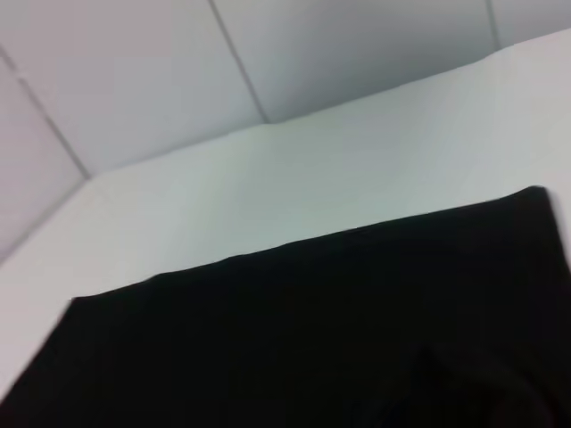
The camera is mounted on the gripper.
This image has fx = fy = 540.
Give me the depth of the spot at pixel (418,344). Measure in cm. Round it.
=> About 37 cm.
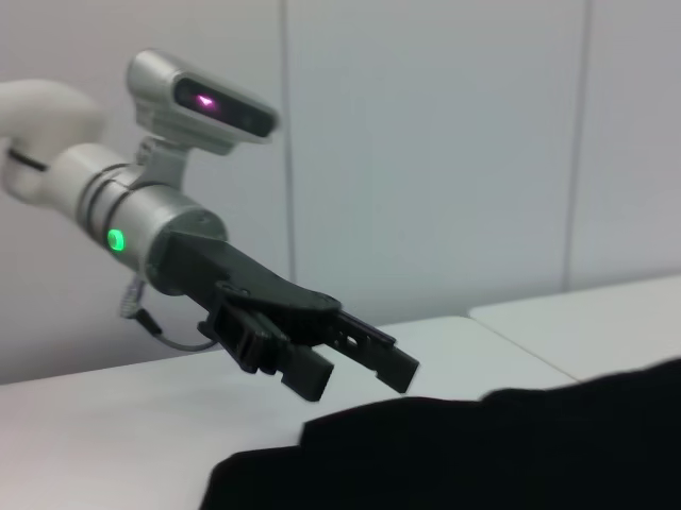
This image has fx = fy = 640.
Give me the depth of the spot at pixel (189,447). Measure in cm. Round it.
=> About 55 cm.
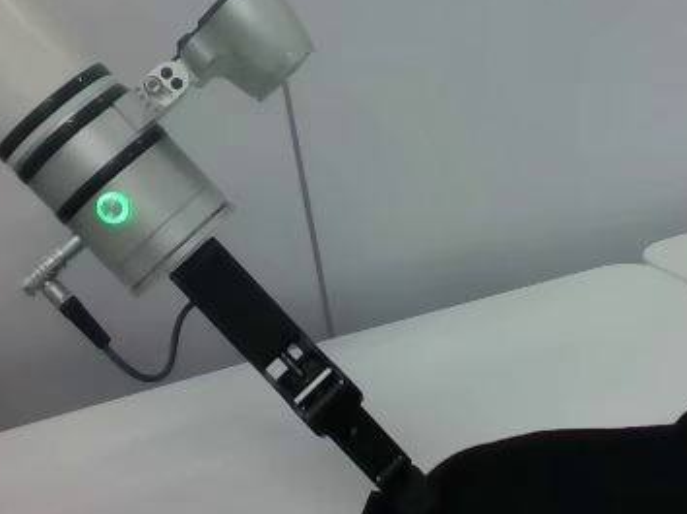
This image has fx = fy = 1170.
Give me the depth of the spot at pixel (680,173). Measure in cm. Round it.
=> About 89 cm.
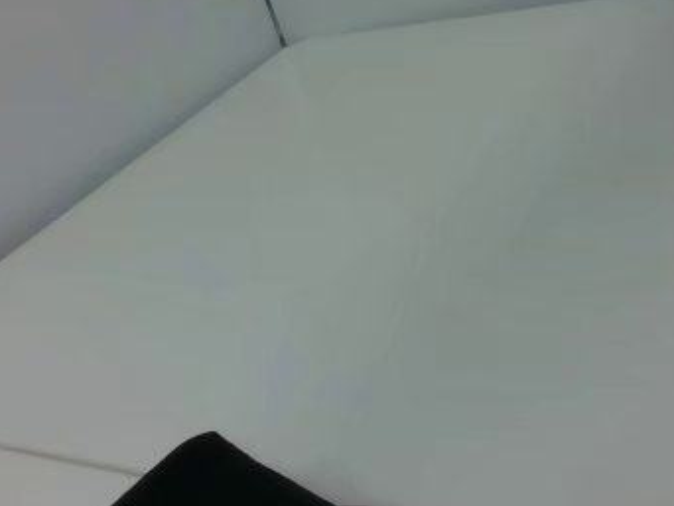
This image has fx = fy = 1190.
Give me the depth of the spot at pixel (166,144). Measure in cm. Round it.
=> About 106 cm.
